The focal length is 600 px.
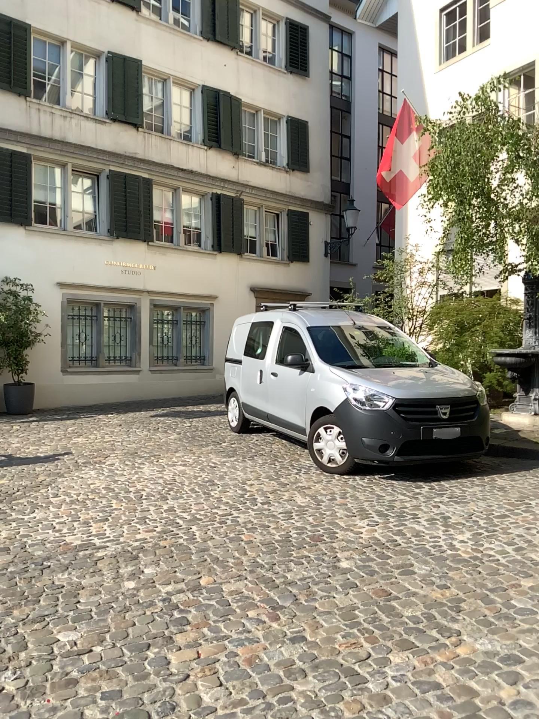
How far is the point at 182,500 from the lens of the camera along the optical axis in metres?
4.98

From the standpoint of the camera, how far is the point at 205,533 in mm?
4184

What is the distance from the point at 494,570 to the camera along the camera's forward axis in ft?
11.2

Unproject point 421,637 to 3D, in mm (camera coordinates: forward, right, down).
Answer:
(2725, 687, 1278)

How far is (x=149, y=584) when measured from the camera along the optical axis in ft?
11.1

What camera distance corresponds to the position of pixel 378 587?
3250mm

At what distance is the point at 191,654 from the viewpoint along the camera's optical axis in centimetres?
265

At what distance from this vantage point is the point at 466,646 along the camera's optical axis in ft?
8.68

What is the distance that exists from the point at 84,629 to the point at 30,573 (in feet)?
2.81

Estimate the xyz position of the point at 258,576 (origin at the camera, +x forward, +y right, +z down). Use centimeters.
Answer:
(345, -7, 126)

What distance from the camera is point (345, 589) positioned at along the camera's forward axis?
3.23 metres

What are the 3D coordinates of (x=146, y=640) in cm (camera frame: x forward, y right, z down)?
(278, -58, 132)

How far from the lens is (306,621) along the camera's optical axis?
2.91 m

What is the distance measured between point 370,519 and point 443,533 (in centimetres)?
57
